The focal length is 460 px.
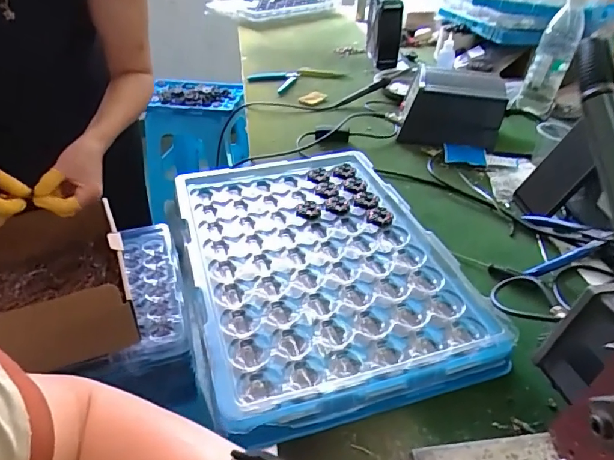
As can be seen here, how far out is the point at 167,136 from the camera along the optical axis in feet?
5.828

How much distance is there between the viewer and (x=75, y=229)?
0.756m

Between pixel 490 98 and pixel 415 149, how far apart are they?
146 mm

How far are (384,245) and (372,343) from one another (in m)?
0.150

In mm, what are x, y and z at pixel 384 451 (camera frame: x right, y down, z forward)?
(61, 176, 365)

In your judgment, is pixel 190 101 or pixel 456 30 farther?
pixel 190 101

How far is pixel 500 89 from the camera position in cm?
80.0

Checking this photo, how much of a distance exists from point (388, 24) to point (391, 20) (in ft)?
0.039

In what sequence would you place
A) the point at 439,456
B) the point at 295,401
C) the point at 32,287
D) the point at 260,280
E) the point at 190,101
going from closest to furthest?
the point at 439,456 → the point at 295,401 → the point at 260,280 → the point at 32,287 → the point at 190,101

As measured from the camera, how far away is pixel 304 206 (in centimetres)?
59.0

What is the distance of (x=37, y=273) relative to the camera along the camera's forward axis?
710 mm

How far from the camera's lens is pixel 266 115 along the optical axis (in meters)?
0.914

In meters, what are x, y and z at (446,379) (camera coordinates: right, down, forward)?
(0.121, 0.130, 0.400)

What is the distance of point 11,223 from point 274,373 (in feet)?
1.942

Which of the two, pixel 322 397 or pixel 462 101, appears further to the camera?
pixel 462 101

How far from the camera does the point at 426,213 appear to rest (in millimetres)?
639

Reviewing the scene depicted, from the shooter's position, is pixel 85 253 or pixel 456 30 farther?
pixel 456 30

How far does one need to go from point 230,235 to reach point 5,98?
2.266 ft

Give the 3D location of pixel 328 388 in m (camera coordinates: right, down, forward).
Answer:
(0.017, 0.128, 0.372)

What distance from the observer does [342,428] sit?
0.381m

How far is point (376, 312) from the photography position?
0.459 m

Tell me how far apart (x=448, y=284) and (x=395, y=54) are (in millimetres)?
836

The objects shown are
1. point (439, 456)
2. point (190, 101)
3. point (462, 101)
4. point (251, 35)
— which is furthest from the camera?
point (190, 101)
